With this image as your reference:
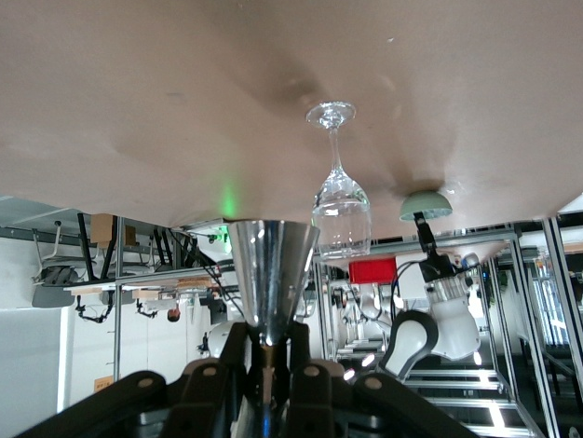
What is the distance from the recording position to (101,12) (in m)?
0.302

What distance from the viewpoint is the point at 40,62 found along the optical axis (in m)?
0.354

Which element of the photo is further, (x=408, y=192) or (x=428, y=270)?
(x=408, y=192)

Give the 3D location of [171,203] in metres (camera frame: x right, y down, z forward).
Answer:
(-0.283, -0.036, 0.854)

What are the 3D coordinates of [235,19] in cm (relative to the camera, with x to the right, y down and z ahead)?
(-5.0, -17.8, 32.0)

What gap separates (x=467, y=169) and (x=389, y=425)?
0.771m

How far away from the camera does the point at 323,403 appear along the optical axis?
95mm

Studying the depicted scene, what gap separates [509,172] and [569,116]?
277mm

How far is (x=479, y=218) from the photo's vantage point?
1.336 m

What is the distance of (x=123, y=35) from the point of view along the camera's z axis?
0.329 m

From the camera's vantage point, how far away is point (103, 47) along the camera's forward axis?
341 millimetres

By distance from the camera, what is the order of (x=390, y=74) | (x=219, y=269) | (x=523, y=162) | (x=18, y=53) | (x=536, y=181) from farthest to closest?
1. (x=219, y=269)
2. (x=536, y=181)
3. (x=523, y=162)
4. (x=390, y=74)
5. (x=18, y=53)

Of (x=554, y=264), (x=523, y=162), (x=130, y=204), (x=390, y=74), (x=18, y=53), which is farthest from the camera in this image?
(x=554, y=264)

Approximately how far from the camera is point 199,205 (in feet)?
2.926

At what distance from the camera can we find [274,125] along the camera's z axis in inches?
20.34

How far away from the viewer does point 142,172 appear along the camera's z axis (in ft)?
2.144

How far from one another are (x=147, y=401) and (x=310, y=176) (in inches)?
25.79

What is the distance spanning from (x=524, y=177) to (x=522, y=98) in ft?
1.477

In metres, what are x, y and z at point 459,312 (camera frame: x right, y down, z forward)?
(0.375, 0.209, 0.799)

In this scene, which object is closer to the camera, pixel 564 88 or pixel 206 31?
pixel 206 31

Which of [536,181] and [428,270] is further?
[536,181]

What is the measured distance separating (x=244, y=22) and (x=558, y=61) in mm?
363

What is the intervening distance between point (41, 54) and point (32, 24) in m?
0.039
